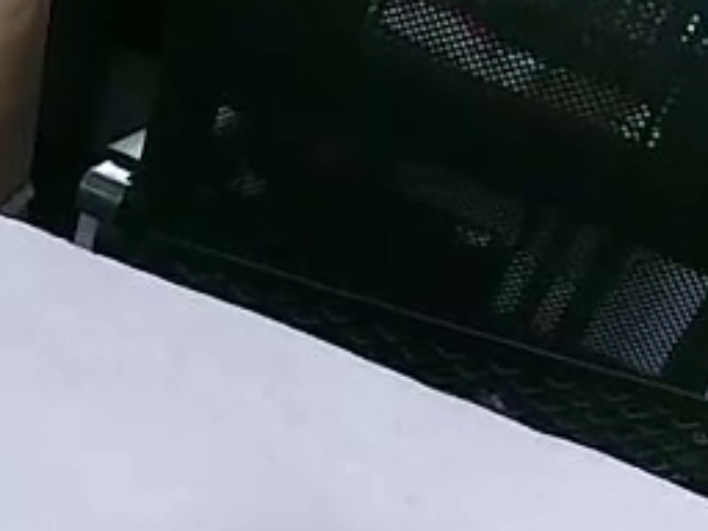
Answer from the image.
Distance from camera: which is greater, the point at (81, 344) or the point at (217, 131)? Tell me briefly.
I'd go with the point at (217, 131).
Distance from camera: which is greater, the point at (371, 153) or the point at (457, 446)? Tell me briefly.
I'd go with the point at (371, 153).
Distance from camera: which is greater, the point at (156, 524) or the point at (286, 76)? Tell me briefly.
I'd go with the point at (286, 76).
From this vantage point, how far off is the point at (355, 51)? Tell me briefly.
Depth: 60.1 cm.
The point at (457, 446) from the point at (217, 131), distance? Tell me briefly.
About 32.4 cm apart.
